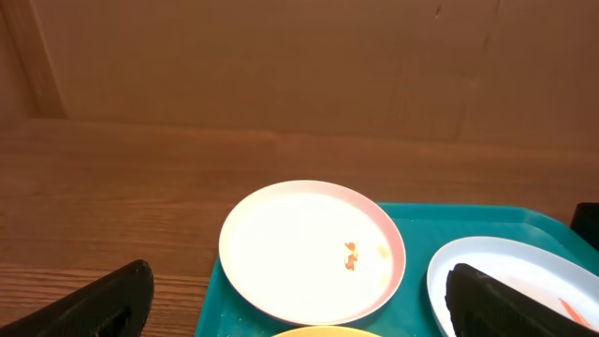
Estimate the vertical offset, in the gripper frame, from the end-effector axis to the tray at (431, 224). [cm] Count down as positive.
15.9

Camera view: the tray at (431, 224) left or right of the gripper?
right

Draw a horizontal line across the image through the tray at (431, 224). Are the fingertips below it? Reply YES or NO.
YES

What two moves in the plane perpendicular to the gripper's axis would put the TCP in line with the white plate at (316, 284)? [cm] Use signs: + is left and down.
(-1.6, 15.4)

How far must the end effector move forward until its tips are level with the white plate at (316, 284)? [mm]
142

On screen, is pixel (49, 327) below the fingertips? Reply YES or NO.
YES

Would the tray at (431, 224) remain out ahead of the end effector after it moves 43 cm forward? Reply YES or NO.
NO

